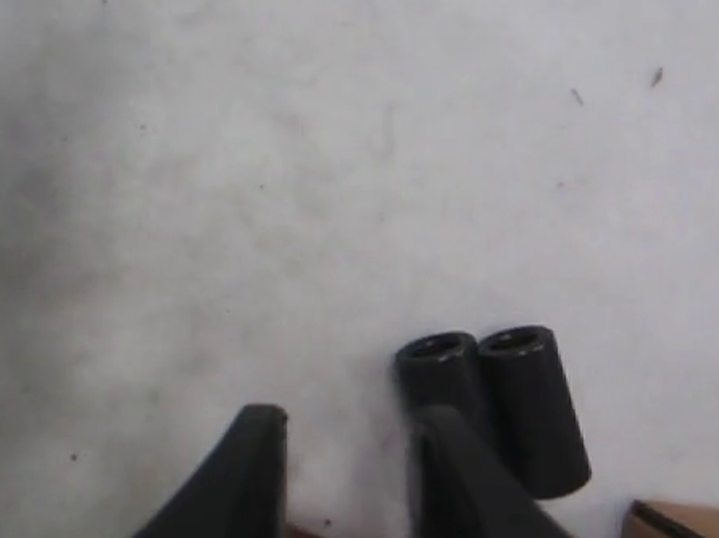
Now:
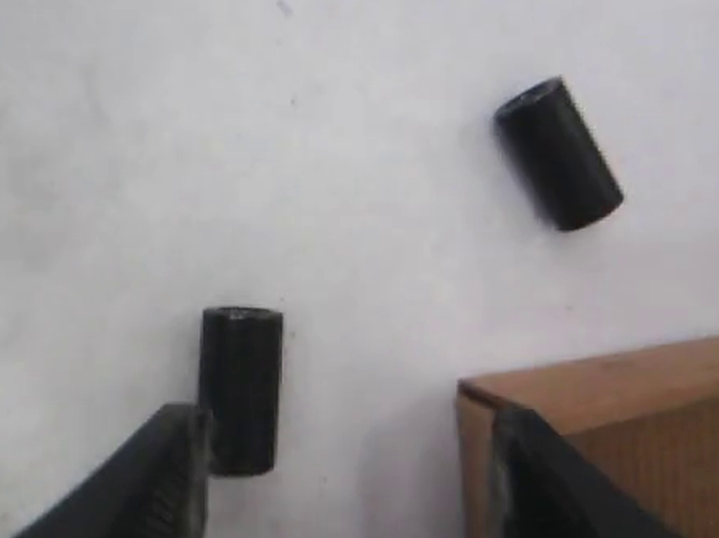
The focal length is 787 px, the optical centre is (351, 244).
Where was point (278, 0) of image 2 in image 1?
[573, 90]
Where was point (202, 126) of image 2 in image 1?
[473, 187]
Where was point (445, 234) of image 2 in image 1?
[658, 352]
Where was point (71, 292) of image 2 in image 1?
[316, 308]
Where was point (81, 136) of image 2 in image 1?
[368, 166]
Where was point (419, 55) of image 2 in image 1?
[682, 176]
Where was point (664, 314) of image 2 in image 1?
out of view
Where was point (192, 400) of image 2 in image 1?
[389, 444]
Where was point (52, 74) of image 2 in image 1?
[361, 103]
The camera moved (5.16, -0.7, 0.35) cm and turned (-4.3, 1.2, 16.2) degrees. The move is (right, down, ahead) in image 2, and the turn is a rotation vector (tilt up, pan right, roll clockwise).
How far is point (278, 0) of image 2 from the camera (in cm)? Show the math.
Same point in image 1: (573, 90)
Lens distortion: small
Corrected for the turn = (573, 90) rotated by (4.3, -1.2, -16.2) degrees = (499, -26)
Shift in x = 499 − 278 = 221 px
Pixels from centre = 499 − 351 = 148 px
Depth = (focal length × move right − pixels from centre × move ahead) ÷ shift = (787 × 5.16 − 148 × 0.35) ÷ 221 = (4060.92 − 51.8) ÷ 221 = 4009.12 ÷ 221 = 18.1 cm
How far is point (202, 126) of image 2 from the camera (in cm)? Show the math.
Same point in image 1: (473, 187)
Lens distortion: small
Corrected for the turn = (473, 187) rotated by (4.3, -1.2, -16.2) degrees = (428, 98)
Shift in x = 428 − 202 = 226 px
Pixels from centre = 428 − 351 = 77 px
Depth = (focal length × move right − pixels from centre × move ahead) ÷ shift = (787 × 5.16 − 77 × 0.35) ÷ 226 = (4060.92 − 26.95) ÷ 226 = 4033.97 ÷ 226 = 17.8 cm
